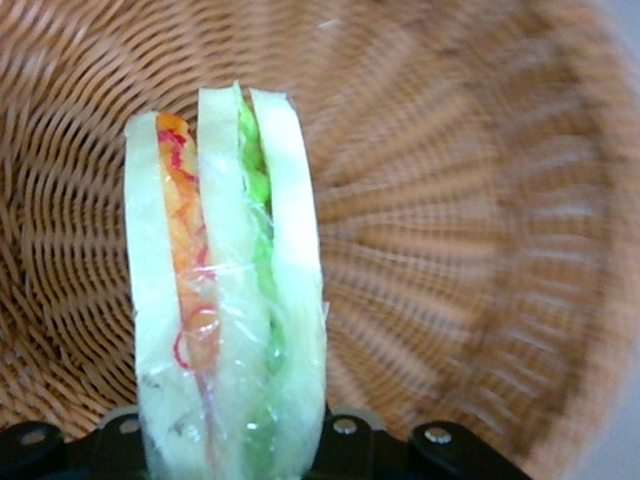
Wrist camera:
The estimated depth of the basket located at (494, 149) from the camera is 0.230 meters.
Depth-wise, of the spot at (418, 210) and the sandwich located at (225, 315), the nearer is the sandwich located at (225, 315).
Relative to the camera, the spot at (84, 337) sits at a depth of 0.242 meters.
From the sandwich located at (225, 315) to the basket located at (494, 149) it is 0.158 meters.
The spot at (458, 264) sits 0.240 meters from the camera.
